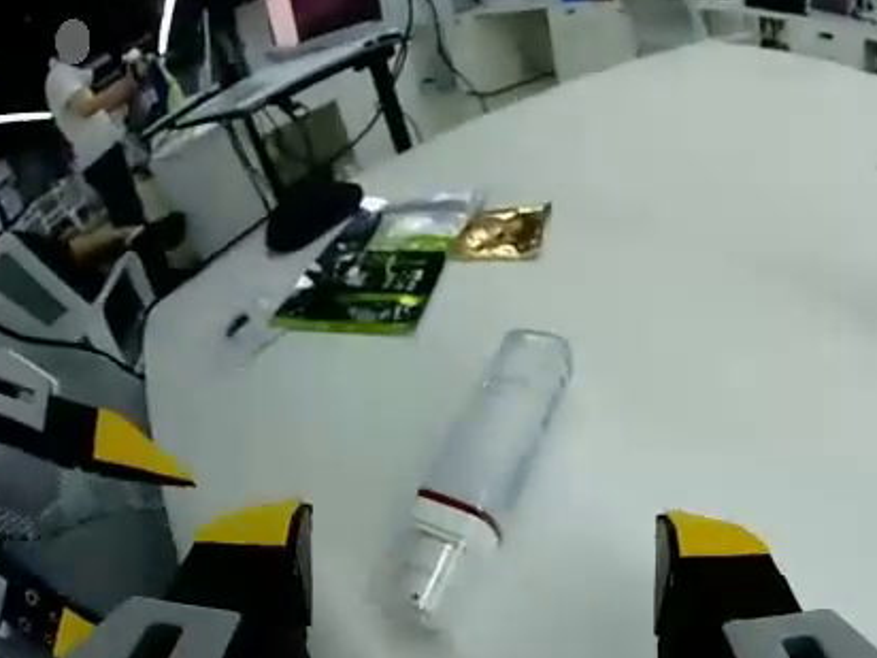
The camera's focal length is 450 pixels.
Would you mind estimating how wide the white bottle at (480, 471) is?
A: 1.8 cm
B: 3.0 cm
B
